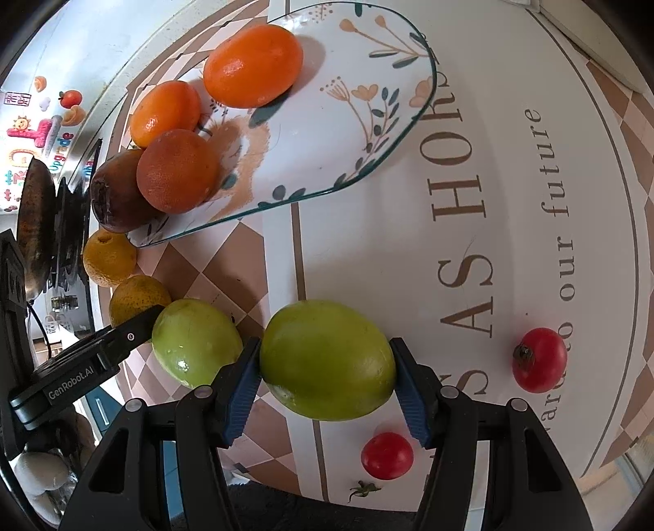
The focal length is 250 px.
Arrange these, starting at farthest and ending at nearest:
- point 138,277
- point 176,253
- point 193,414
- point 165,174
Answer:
point 176,253 > point 138,277 > point 165,174 > point 193,414

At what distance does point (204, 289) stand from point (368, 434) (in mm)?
150

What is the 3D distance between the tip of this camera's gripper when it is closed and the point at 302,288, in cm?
3.6

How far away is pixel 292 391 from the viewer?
9.3 cm

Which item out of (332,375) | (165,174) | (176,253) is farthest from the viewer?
(176,253)

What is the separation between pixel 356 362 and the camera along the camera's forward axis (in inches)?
3.53

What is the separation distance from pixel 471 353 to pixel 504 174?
0.095 meters

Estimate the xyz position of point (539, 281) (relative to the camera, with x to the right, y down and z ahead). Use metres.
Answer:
(0.110, 0.002, 0.095)

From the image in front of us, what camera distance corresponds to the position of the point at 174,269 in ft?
0.605

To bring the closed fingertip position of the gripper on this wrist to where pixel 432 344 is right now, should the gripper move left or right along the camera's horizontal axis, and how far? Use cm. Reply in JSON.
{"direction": "right", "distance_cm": 5.4}

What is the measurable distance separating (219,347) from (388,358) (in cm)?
9.1

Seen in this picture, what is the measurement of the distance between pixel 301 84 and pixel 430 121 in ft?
0.276

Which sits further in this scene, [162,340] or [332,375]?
[162,340]

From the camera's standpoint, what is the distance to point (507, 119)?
93mm

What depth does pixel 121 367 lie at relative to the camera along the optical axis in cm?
25.3

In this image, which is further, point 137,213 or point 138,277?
point 138,277

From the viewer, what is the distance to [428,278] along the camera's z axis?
11.7 centimetres

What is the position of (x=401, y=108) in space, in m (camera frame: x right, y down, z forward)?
(0.036, -0.081, 0.097)

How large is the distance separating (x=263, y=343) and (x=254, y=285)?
0.057 meters

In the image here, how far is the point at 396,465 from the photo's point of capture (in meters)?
0.105

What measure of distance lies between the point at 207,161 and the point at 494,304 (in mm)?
175

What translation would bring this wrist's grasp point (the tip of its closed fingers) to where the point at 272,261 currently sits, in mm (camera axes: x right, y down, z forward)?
(-33, -46, 19)

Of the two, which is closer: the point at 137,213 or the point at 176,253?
the point at 137,213

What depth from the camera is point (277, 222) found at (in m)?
0.146

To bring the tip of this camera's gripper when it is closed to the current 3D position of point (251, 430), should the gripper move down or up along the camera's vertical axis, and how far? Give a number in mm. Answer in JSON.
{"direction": "down", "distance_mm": 84}

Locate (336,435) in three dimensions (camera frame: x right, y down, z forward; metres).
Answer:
(0.007, 0.102, 0.140)

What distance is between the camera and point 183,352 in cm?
12.1
